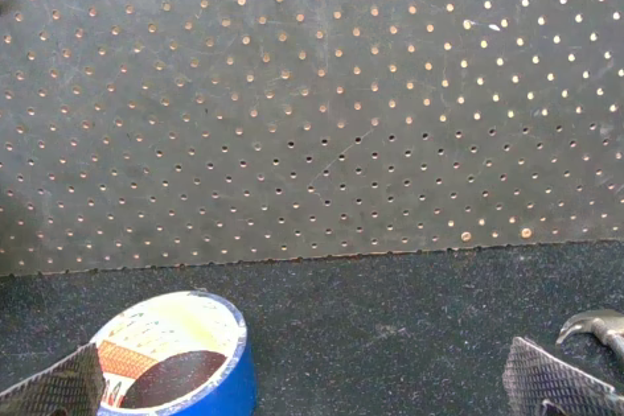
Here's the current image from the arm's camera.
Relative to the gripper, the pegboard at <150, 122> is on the left.
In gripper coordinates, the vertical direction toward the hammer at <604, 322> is down.
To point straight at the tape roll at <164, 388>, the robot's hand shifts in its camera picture down.
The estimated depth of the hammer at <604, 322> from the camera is 26.9 cm.
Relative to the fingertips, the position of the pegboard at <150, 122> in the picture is higher.
